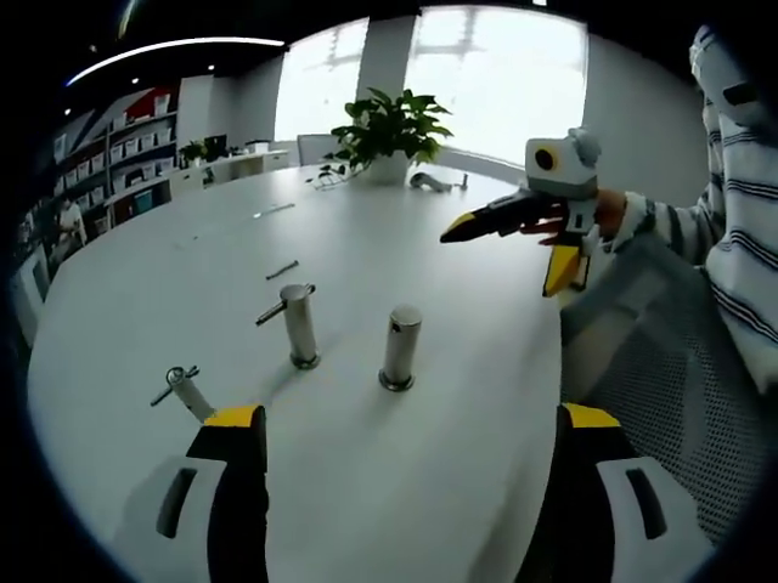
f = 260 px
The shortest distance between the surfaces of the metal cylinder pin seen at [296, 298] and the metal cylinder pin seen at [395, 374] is 4.7 centimeters.
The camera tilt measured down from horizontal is 34°.
